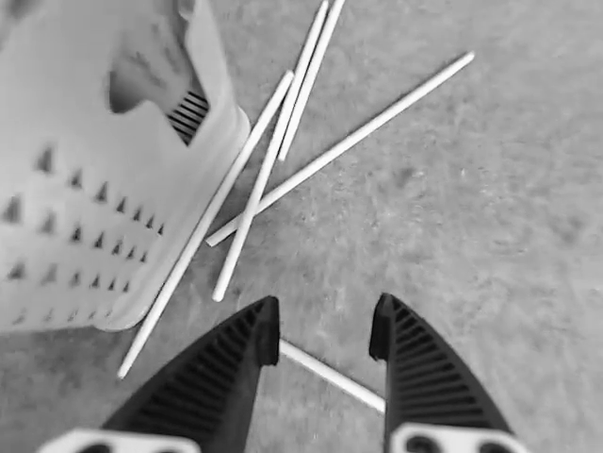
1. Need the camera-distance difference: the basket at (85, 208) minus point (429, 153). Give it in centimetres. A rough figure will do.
-11 centimetres
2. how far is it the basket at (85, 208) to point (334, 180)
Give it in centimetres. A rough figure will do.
14 centimetres
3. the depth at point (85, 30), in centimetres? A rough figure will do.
10 centimetres
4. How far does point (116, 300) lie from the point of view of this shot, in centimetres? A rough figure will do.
19 centimetres
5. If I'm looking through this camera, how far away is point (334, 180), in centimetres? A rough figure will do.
24 centimetres
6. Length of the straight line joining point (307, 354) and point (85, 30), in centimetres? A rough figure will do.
17 centimetres
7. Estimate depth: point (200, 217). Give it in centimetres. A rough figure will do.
23 centimetres
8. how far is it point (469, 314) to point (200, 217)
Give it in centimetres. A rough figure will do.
15 centimetres
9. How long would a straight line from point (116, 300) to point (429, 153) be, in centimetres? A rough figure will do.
18 centimetres
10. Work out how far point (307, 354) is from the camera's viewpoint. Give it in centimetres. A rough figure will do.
22 centimetres
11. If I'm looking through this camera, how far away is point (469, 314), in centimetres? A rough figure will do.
23 centimetres
